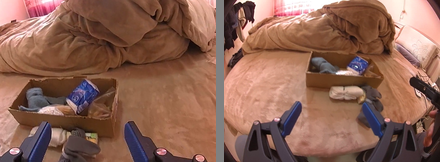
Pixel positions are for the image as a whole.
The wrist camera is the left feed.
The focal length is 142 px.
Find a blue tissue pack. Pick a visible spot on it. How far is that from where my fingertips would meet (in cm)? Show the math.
Where the fingertips would meet: pixel (88, 125), depth: about 12.9 cm
Blue tissue pack: pixel (83, 95), depth: about 31.4 cm
Forward = object depth - fingertip depth = 31.4 - 12.9 = 18.5 cm
Right of the fingertips: about -1.1 cm
Down from the fingertips: about -1.6 cm
Straight-line distance = sqrt(forward^2 + right^2 + down^2) = sqrt(18.5^2 + (-1.1)^2 + (-1.6)^2) = 18.6 cm
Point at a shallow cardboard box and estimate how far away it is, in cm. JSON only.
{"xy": [67, 121], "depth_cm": 26.8}
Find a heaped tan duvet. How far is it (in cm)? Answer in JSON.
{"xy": [113, 28], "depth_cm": 37.8}
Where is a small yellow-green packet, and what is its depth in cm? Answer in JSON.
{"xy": [92, 136], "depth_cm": 25.9}
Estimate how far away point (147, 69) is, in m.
0.458
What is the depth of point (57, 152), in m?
0.269
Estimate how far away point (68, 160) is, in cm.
22.1
